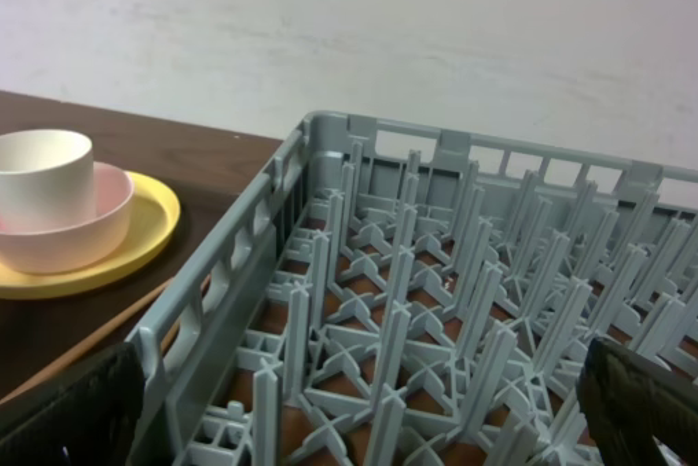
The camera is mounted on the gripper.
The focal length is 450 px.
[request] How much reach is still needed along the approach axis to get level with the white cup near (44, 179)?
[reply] approx. 210 millimeters
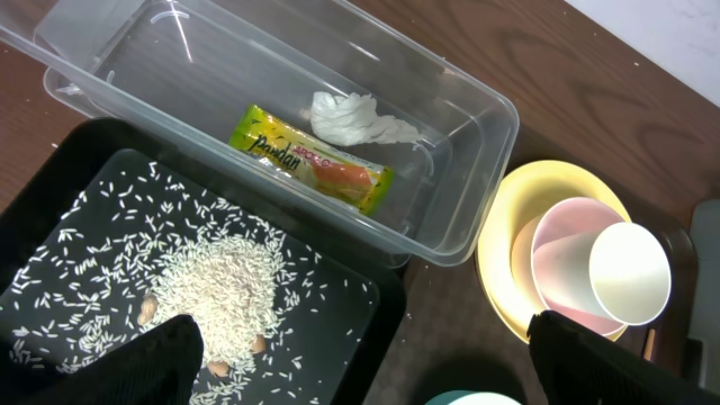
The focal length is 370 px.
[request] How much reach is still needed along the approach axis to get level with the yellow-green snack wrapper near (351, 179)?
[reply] approx. 217 millimeters
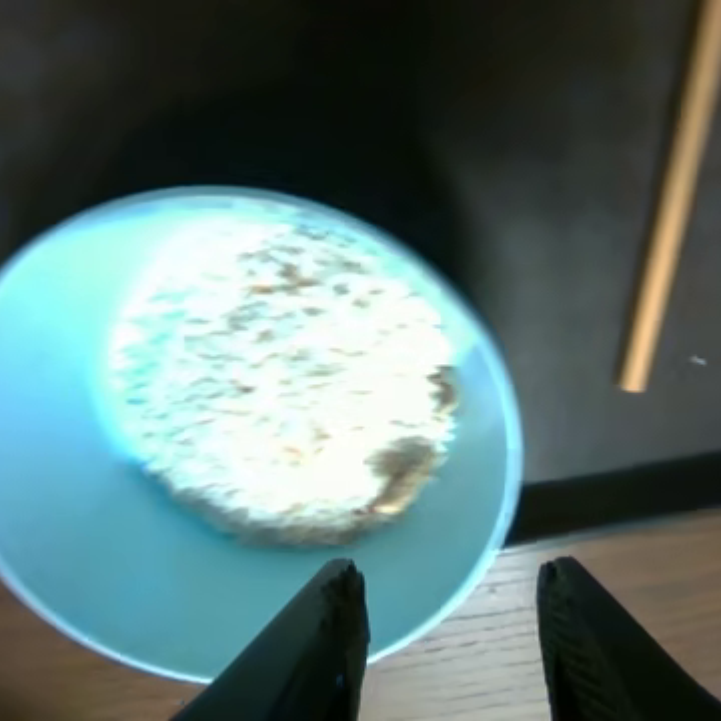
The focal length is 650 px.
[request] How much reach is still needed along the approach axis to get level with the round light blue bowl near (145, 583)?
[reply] approx. 52 millimeters
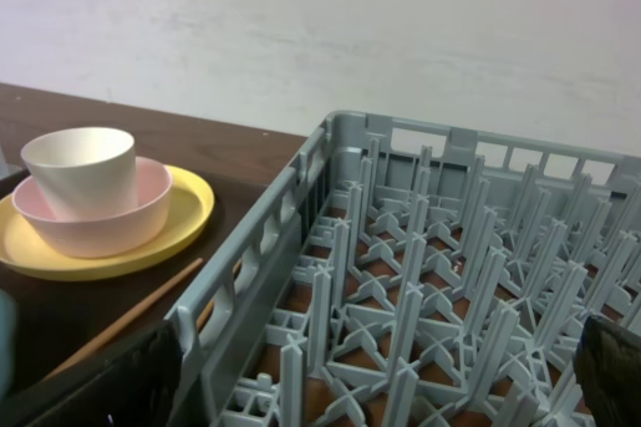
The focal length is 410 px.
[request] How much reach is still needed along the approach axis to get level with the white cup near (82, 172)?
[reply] approx. 207 millimeters
